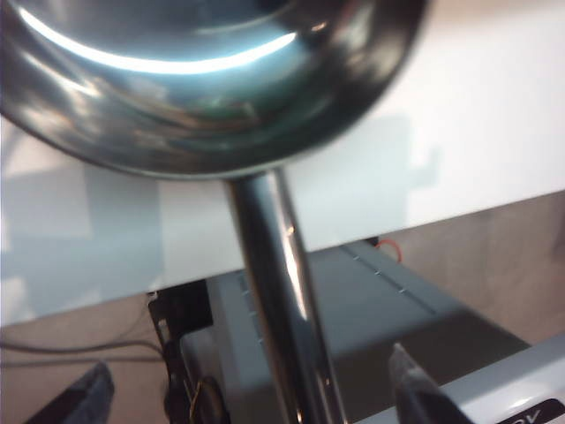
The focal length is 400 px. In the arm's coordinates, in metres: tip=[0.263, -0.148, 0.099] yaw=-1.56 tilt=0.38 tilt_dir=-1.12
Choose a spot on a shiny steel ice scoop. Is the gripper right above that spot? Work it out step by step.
Shiny steel ice scoop: pixel (212, 79)
Where the gripper would land: (204, 241)
Gap right in the picture ≈ 0.006 m
Gap up in the picture ≈ 0.064 m
Picture right, in the arm's axes = (cos(yaw), sin(yaw)) = (cos(-1.56), sin(-1.56)) = (0.011, -1.000)
Picture up, in the arm's axes = (-sin(yaw), cos(yaw)) = (1.000, 0.011)
Move = gap right × picture right + gap up × picture up = 0.006 × (0.011, -1.000) + 0.064 × (1.000, 0.011) = (0.064, -0.005) m
Goal = tip + move = (0.263, -0.148) + (0.064, -0.005) = (0.327, -0.153) m
Distance to move = √(0.064² + (-0.005)²) = 0.064 m
Lined up (within 0.02 m)? 0.064 ≥ 0.02, so no
